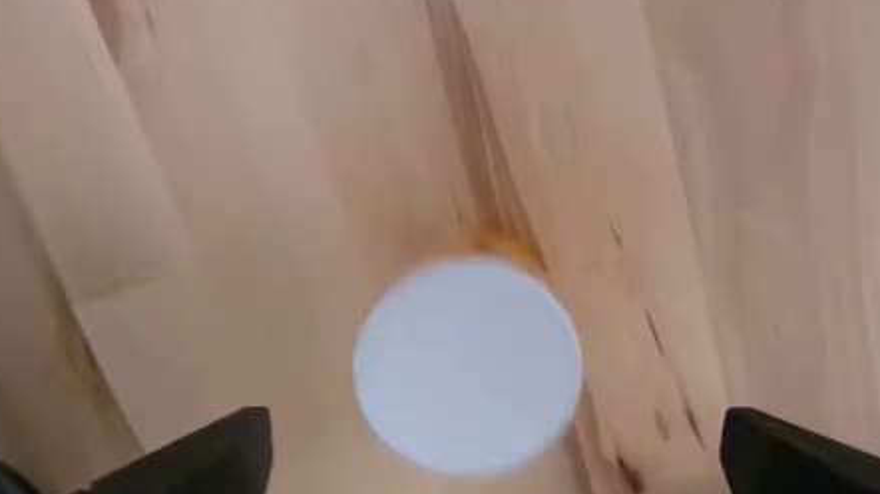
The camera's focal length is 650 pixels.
the white cap width estimate (cm) ... 4
